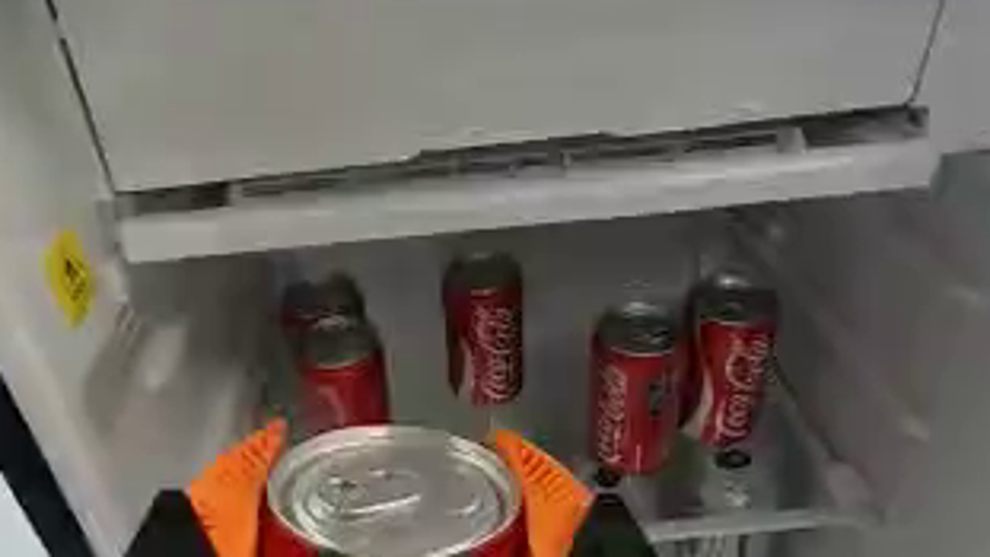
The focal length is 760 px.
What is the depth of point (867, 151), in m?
0.307
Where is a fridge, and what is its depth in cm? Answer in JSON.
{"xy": [975, 23], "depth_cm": 28.8}
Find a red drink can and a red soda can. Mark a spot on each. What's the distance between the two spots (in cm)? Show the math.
Red drink can: at (733, 310), depth ~ 46.5 cm
Red soda can: at (635, 351), depth ~ 47.3 cm
Gap in the image plane ~ 6.3 cm
Depth gap = 47.3 - 46.5 = 0.8 cm
Total distance = sqrt(gap in the image plane**2 + depth gap**2) = sqrt(6.3**2 + 0.8**2) = 6.4 cm
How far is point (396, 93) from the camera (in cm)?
29.0
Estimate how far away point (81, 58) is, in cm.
27.6
